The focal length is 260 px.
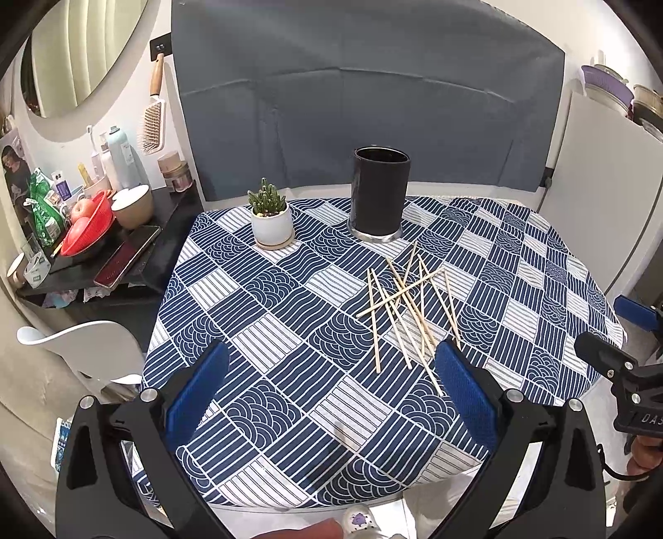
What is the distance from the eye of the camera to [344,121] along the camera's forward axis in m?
0.54

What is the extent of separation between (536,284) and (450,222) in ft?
0.83

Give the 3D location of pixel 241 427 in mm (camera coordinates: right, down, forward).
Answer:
(-105, 187, 249)

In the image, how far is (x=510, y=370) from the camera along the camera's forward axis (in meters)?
0.29

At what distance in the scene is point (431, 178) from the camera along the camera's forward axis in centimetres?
68.1

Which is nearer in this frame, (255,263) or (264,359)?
(264,359)

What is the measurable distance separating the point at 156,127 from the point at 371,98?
490mm

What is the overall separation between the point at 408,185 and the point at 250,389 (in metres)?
0.66

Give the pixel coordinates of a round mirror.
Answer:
(79, 50)

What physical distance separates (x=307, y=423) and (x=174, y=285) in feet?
1.10

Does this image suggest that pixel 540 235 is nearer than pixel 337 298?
No

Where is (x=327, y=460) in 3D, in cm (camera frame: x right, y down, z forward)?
(-0.3, 21.0, 22.5)

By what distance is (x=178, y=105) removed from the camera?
1.434 ft

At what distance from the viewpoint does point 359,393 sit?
0.931 feet

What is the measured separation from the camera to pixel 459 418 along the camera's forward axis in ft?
0.82

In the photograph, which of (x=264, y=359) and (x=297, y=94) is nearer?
(x=264, y=359)

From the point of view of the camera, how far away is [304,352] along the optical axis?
12.91 inches

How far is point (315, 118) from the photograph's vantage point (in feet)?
1.73
